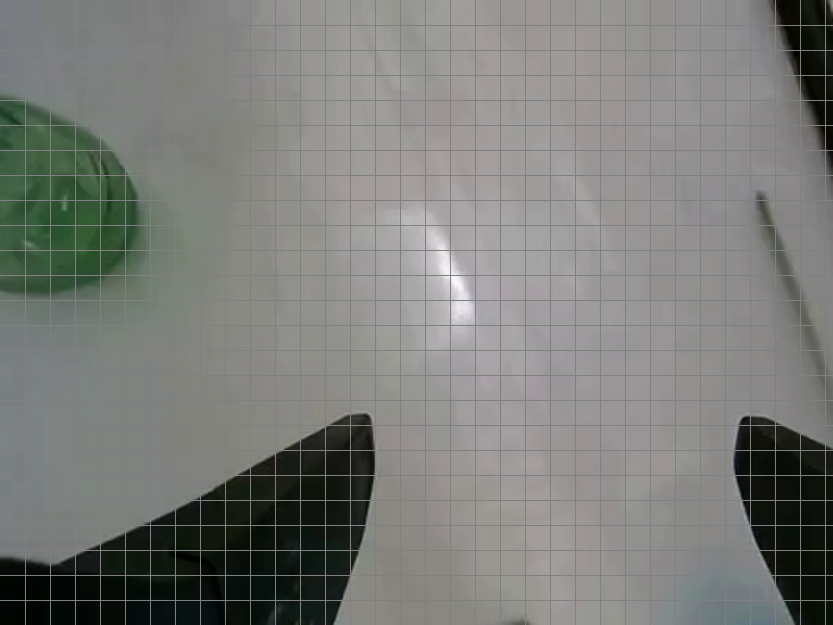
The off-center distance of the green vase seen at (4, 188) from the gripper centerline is 176 millimetres to the left.
